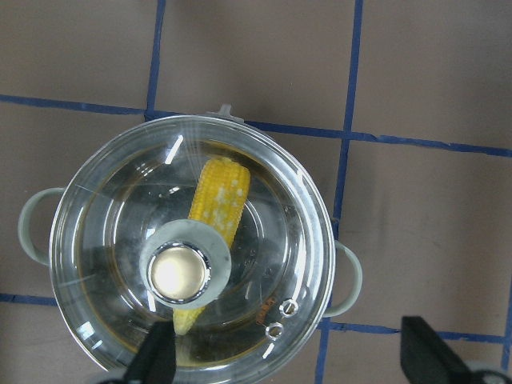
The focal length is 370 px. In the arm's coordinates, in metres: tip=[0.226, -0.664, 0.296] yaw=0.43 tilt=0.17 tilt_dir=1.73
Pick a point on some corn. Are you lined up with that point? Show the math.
Corn: pixel (222, 186)
Spot straight below the gripper: (259, 254)
Offset right in the image ≈ -0.036 m
Offset up in the image ≈ 0.074 m
Image right, in the arm's axes = (cos(yaw), sin(yaw)) = (cos(0.43), sin(0.43)) = (0.909, 0.417)
Image up, in the arm's axes = (-sin(yaw), cos(yaw)) = (-0.417, 0.909)
Move = offset right × image right + offset up × image up = -0.036 × (0.909, 0.417) + 0.074 × (-0.417, 0.909) = (-0.064, 0.052) m
New position = tip + move = (0.226, -0.664) + (-0.064, 0.052) = (0.162, -0.612) m
Distance to move = √((-0.064)² + 0.052²) = 0.082 m
Lined up (within 0.02 m)? 0.082 ≥ 0.02, so no
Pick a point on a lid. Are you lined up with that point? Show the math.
Lid: pixel (106, 264)
Spot straight below the gripper: (259, 254)
Offset right in the image ≈ -0.153 m
Offset up in the image ≈ 0.000 m
Image right, in the arm's axes = (cos(yaw), sin(yaw)) = (cos(0.43), sin(0.43)) = (0.909, 0.417)
Image up, in the arm's axes = (-sin(yaw), cos(yaw)) = (-0.417, 0.909)
Move = offset right × image right + offset up × image up = -0.153 × (0.909, 0.417) + 0.000 × (-0.417, 0.909) = (-0.139, -0.064) m
New position = tip + move = (0.226, -0.664) + (-0.139, -0.064) = (0.087, -0.728) m
Distance to move = √((-0.139)² + (-0.064)²) = 0.153 m
Lined up (within 0.02 m)? 0.153 ≥ 0.02, so no
